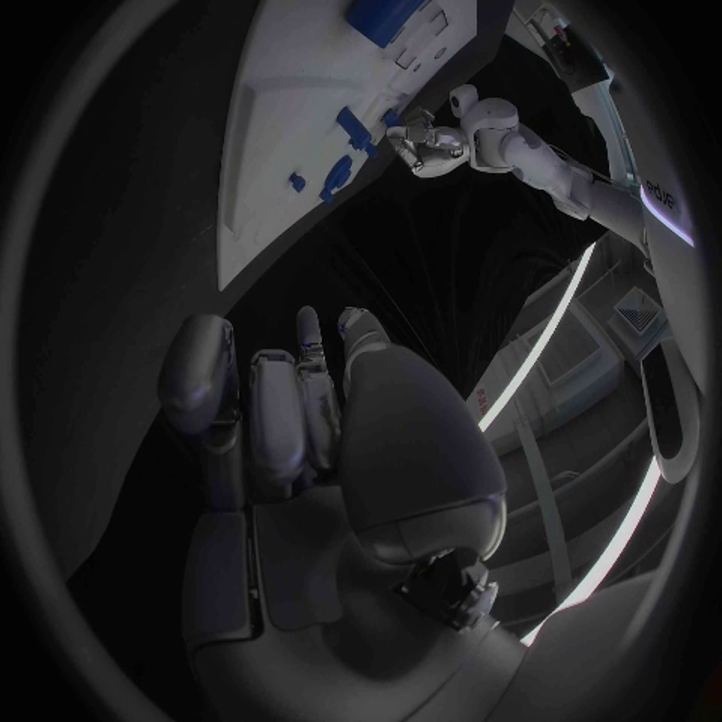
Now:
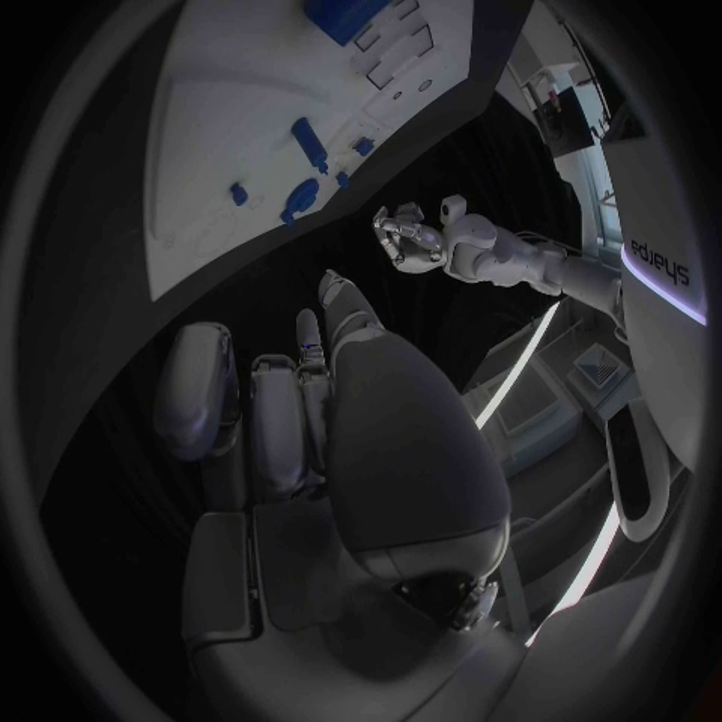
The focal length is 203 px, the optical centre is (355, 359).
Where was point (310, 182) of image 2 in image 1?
[345, 159]
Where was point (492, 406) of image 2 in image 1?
[532, 358]
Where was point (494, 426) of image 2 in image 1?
[536, 378]
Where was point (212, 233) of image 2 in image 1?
[269, 221]
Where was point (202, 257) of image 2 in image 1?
[259, 244]
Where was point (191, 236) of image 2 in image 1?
[253, 226]
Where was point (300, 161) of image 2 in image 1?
[339, 143]
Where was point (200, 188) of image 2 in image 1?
[268, 182]
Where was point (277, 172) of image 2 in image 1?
[322, 156]
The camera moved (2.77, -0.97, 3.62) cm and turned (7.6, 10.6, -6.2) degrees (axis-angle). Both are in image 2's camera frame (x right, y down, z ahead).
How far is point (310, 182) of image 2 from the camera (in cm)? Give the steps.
Same point in image 1: (345, 159)
Lens distortion: too large to triangulate
Depth by eye ≈ 26.6 cm
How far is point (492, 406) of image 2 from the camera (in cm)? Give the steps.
Same point in image 1: (532, 358)
Lens distortion: too large to triangulate
Depth by eye ≈ 151.3 cm
